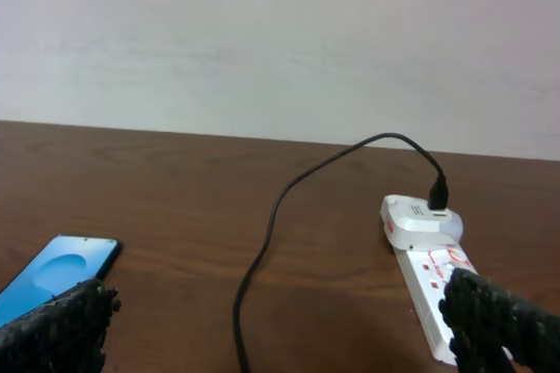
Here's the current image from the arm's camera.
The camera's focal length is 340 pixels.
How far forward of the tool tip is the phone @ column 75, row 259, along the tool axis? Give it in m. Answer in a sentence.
It's 0.196 metres.

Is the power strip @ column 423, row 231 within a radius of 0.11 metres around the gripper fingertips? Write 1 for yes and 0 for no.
0

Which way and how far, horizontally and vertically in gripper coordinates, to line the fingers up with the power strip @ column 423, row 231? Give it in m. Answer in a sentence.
Shift 0.146 metres right and 0.101 metres down.

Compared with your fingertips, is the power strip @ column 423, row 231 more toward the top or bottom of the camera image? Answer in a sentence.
The power strip @ column 423, row 231 is closer to the top edge than the fingertips.

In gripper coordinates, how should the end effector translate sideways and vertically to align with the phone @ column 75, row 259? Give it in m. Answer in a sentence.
You'd move 0.190 metres left and 0.133 metres down.

